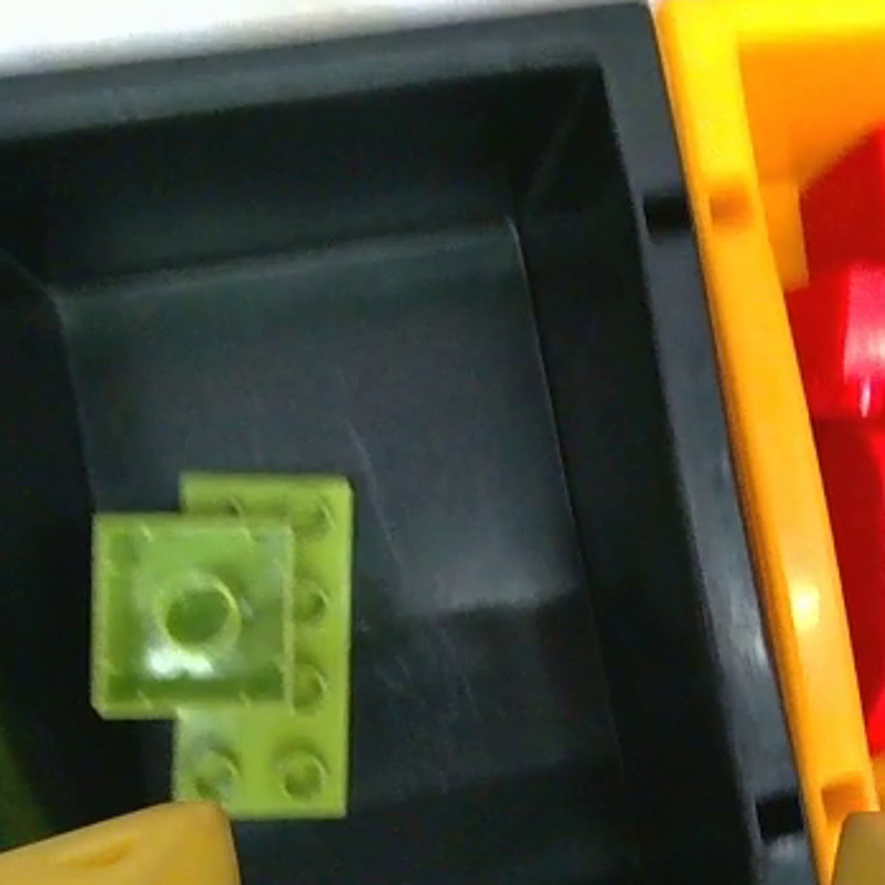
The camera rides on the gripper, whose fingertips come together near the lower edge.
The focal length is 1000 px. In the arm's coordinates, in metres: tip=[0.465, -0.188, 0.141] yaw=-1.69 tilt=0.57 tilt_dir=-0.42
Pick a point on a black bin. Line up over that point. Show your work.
Black bin: pixel (240, 80)
Where the gripper would land: (427, 704)
Offset right in the image ~ -0.034 m
Offset up in the image ~ 0.095 m
Image right, in the arm's axes = (cos(yaw), sin(yaw)) = (cos(-1.69), sin(-1.69)) = (-0.119, -0.993)
Image up, in the arm's axes = (-sin(yaw), cos(yaw)) = (0.993, -0.119)
Move = offset right * image right + offset up * image up = -0.034 * (-0.119, -0.993) + 0.095 * (0.993, -0.119) = (0.098, 0.022) m
Target = tip + move = (0.465, -0.188) + (0.098, 0.022) = (0.563, -0.166) m
Length of the move = sqrt(0.098**2 + 0.022**2) = 0.100 m
Lined up before the move (within 0.02 m)? 0.100 >= 0.02, so no
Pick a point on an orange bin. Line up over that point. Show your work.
Orange bin: pixel (748, 385)
Where the gripper would land: (427, 704)
Offset right in the image ~ 0.039 m
Offset up in the image ~ 0.054 m
Image right, in the arm's axes = (cos(yaw), sin(yaw)) = (cos(-1.69), sin(-1.69)) = (-0.119, -0.993)
Image up, in the arm's axes = (-sin(yaw), cos(yaw)) = (0.993, -0.119)
Move = offset right * image right + offset up * image up = 0.039 * (-0.119, -0.993) + 0.054 * (0.993, -0.119) = (0.049, -0.045) m
Target = tip + move = (0.465, -0.188) + (0.049, -0.045) = (0.514, -0.233) m
Length of the move = sqrt(0.049**2 + (-0.045)**2) = 0.067 m
Lined up before the move (within 0.02 m)? 0.067 >= 0.02, so no
